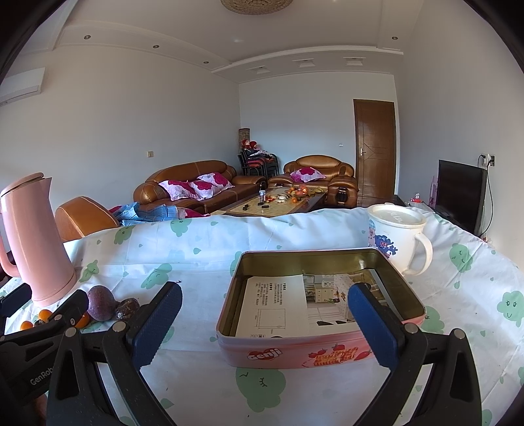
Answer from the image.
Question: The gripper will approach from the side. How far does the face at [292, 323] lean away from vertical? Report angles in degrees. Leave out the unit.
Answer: 88

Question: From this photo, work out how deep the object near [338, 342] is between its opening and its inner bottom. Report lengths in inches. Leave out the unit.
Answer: 2

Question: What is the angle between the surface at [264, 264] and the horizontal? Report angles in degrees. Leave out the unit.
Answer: 83

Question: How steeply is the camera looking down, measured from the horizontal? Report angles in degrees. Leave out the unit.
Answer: 18

